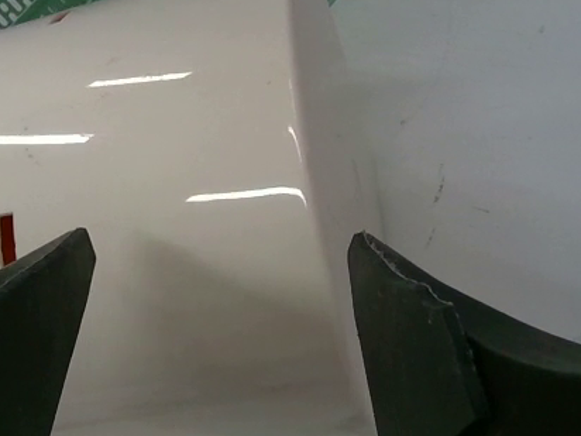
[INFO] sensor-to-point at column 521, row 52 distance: 0.441 m
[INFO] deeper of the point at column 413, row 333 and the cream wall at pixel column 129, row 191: the cream wall at pixel column 129, row 191
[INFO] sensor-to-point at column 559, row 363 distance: 0.069 m
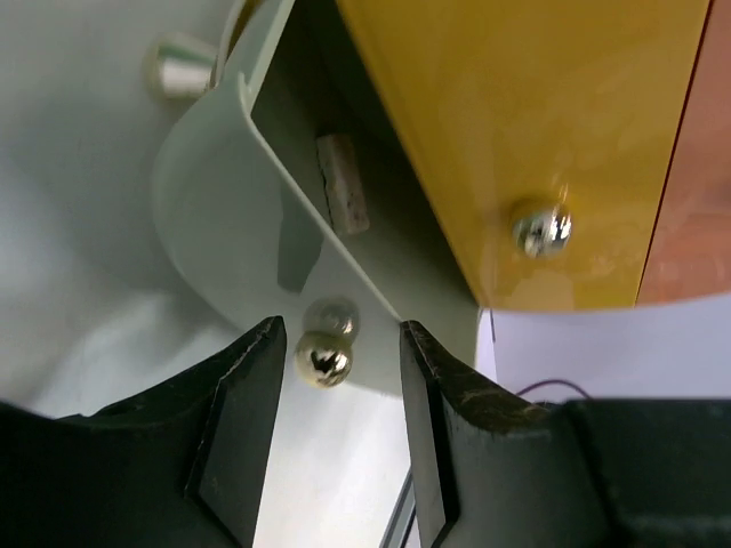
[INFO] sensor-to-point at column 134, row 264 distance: 0.170 m
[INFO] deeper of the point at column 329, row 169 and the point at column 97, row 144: the point at column 329, row 169
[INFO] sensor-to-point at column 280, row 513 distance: 0.246 m
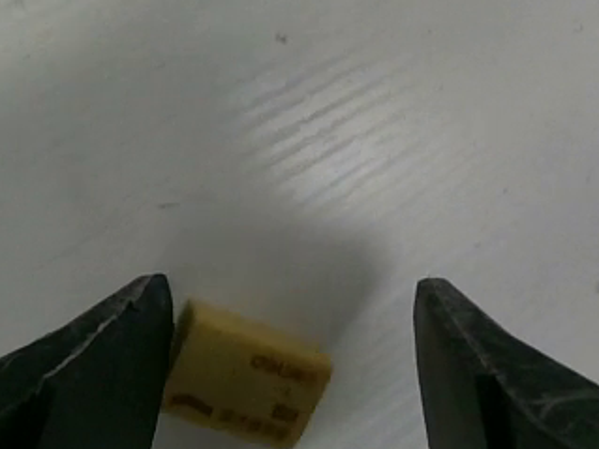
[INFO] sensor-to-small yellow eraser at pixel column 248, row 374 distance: 0.154 m
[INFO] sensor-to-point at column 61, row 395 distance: 0.091 m
